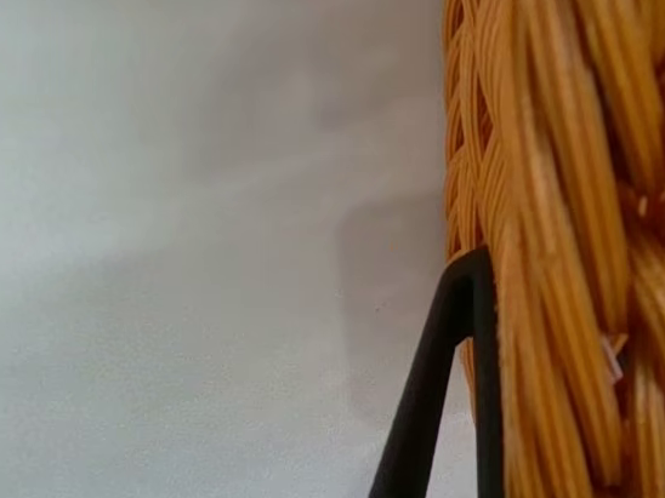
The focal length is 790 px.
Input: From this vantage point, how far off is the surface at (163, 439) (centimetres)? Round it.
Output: About 17 cm.
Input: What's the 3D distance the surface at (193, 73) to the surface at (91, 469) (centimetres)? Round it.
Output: About 8 cm.
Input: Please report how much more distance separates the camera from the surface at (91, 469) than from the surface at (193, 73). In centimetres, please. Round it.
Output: About 3 cm.
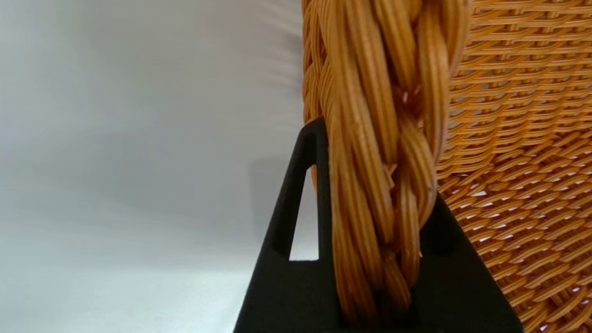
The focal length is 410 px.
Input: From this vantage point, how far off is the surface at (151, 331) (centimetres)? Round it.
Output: About 23 cm.
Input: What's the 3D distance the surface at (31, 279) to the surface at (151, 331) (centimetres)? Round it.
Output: About 7 cm.
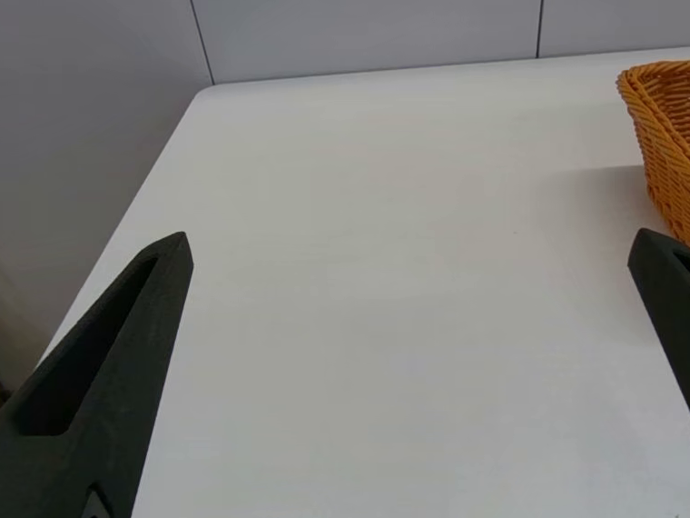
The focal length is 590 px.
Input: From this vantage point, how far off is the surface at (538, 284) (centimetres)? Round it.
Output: About 41 cm.
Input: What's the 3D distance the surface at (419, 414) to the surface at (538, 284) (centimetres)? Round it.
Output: About 14 cm.
